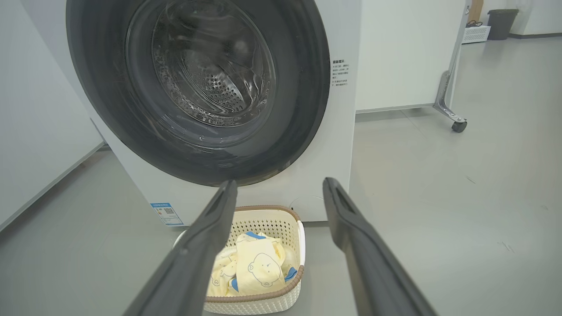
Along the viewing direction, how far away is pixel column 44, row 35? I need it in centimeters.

38.0 centimeters or so.

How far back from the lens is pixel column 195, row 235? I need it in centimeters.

7.7 centimeters or so.

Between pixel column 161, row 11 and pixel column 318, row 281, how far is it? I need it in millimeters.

I get 660 millimeters.

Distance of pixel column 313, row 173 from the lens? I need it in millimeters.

It's about 542 millimeters away.

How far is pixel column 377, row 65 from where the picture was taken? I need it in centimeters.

About 100.1 centimeters.

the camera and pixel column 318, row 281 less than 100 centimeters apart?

yes

